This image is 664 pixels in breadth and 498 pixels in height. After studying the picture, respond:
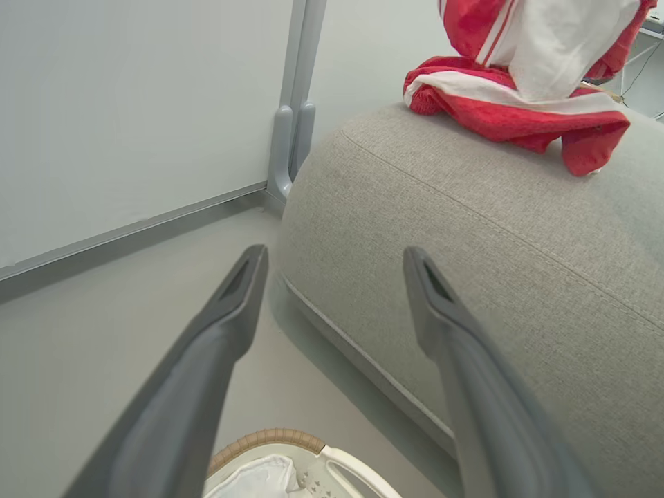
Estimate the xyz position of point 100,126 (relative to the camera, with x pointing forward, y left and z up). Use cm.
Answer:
(43.4, 30.5, 16.2)

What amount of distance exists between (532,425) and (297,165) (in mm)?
729

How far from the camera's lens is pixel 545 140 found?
13.73 inches

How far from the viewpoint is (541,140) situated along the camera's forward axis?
350 mm

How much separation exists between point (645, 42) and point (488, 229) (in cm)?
367.3

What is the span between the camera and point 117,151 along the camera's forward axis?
46.8 cm

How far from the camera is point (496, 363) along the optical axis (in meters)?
0.076

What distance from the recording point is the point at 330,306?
0.423 m

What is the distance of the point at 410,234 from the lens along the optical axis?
32.8 cm

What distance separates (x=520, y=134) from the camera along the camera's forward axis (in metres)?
0.343

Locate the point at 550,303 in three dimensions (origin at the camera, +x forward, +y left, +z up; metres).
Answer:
(0.272, -0.180, -0.044)

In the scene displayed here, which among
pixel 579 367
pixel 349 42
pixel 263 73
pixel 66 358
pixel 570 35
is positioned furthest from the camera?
pixel 349 42

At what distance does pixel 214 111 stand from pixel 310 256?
0.314 meters

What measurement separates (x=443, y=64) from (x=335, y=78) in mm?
362

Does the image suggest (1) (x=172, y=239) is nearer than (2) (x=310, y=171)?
No

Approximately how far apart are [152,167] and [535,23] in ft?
1.730

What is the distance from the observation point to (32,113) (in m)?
0.370

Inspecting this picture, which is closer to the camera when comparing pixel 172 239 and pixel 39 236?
pixel 39 236

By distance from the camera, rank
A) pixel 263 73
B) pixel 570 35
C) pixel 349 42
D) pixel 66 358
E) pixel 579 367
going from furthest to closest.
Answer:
1. pixel 349 42
2. pixel 263 73
3. pixel 66 358
4. pixel 570 35
5. pixel 579 367

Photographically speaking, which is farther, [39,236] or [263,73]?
[263,73]

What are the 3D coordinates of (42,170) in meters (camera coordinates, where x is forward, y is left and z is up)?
(0.409, 0.366, 0.100)

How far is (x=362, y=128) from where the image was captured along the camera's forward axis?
0.389 metres

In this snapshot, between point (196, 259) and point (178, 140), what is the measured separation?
21.5 centimetres
